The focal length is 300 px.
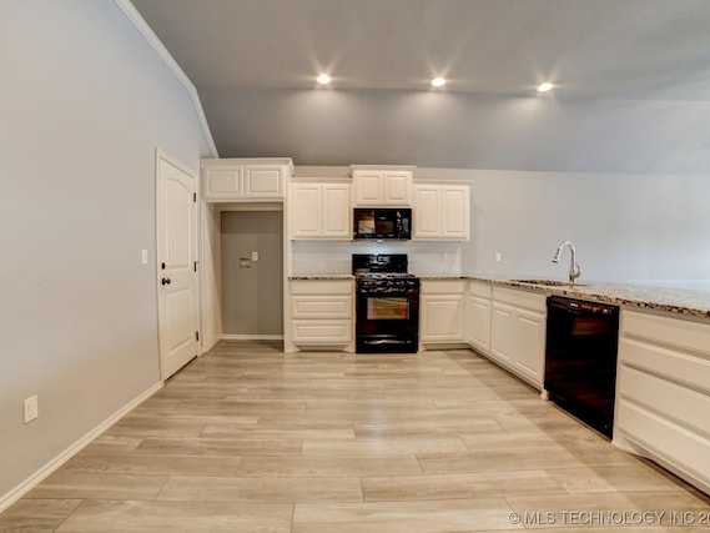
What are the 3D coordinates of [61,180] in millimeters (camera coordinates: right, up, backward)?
(-1695, 495, -1636)

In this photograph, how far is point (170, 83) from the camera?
110 inches

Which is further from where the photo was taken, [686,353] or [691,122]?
[691,122]

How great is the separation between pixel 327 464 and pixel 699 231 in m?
6.54

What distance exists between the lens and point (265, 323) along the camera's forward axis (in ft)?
13.7

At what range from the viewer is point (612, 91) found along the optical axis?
11.9ft

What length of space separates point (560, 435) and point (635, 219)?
441cm

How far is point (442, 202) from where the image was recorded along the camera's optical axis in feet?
13.5

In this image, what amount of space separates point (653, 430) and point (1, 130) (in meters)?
3.65

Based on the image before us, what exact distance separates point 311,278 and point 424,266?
170 centimetres

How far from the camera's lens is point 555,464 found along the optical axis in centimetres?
178

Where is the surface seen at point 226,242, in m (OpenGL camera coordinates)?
(-1.80, 0.33, -4.08)

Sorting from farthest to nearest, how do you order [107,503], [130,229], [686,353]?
[130,229] > [686,353] > [107,503]

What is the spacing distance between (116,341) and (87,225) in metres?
0.85

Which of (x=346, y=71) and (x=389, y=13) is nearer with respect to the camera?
(x=389, y=13)

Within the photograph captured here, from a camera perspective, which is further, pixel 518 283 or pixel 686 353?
pixel 518 283

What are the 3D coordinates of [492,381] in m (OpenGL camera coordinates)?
(1.27, -1.08, -2.94)

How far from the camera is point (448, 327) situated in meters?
3.81

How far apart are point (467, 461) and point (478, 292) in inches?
85.1

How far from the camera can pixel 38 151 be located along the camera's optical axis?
4.90ft

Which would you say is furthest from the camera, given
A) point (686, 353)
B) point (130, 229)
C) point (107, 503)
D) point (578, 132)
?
point (578, 132)

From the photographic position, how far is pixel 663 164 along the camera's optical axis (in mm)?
4695

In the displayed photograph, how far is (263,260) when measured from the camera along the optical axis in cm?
414
